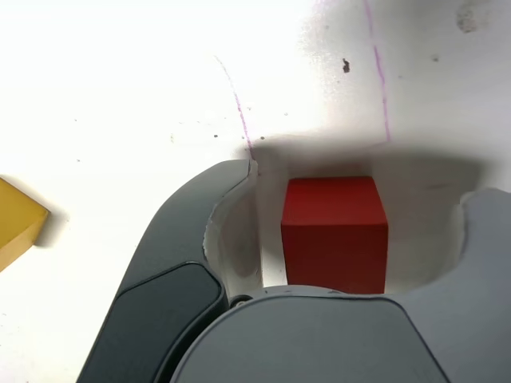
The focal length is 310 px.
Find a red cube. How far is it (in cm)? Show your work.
Pixel: (334, 219)
Edges: (282, 235), (387, 235)
Apparent size = 387 - 282 = 105 px
Real size ≈ 4.0 cm
Distance = focal length × real size / apparent size = 310 × 4.0 / 105 = 11.8 cm
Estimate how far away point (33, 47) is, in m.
0.147
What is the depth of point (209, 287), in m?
0.068
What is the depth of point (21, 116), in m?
0.168
